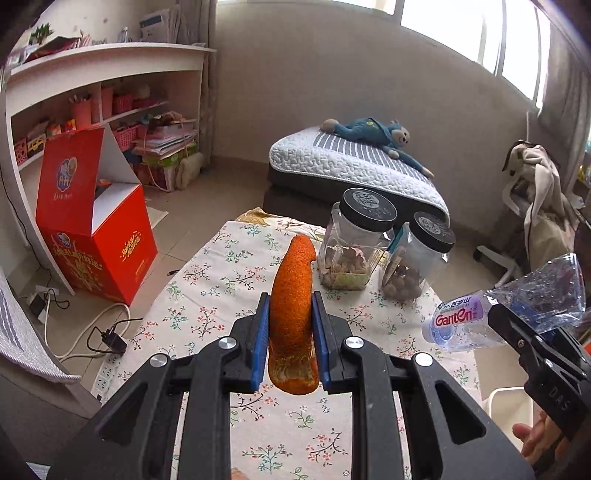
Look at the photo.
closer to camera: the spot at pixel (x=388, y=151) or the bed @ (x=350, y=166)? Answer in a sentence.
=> In the comparison between the spot at pixel (x=388, y=151) and the bed @ (x=350, y=166), the closer to the camera is the bed @ (x=350, y=166).
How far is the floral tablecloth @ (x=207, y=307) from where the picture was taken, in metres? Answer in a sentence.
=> As far as I can tell, the floral tablecloth @ (x=207, y=307) is 0.336 meters from the camera.
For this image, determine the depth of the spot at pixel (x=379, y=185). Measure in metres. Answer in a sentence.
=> The image puts the spot at pixel (x=379, y=185) at a depth of 0.571 meters.
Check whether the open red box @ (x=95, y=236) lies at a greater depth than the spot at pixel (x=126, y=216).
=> Nope
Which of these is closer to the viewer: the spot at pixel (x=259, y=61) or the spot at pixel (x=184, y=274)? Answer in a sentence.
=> In the comparison between the spot at pixel (x=259, y=61) and the spot at pixel (x=184, y=274), the closer to the camera is the spot at pixel (x=184, y=274).
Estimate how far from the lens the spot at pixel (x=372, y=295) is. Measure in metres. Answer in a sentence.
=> The spot at pixel (x=372, y=295) appears at a camera distance of 0.404 meters.
